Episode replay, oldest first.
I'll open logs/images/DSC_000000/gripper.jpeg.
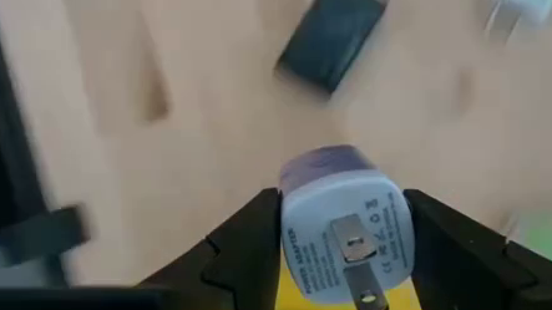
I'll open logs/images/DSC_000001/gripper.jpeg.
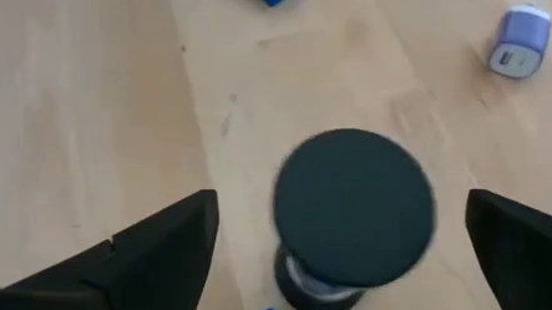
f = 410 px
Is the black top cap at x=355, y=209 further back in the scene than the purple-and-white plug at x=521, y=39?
no
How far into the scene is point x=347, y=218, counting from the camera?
102mm
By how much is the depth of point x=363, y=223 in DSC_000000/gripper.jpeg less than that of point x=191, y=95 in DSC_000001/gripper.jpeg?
160mm
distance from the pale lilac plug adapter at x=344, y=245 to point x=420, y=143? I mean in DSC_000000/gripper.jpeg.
159mm
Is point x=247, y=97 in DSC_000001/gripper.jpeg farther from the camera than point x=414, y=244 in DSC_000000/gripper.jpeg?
yes
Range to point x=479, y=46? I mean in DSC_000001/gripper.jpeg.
263mm
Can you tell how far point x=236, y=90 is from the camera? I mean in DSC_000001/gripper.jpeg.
247mm
